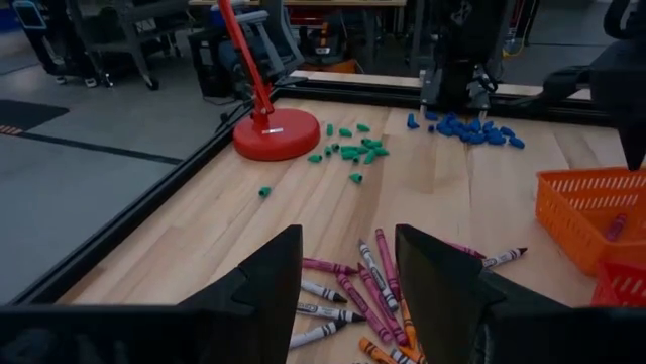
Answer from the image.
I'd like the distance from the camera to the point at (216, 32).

2.59 meters.

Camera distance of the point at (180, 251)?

0.37 meters.

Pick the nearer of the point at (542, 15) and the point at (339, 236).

The point at (339, 236).

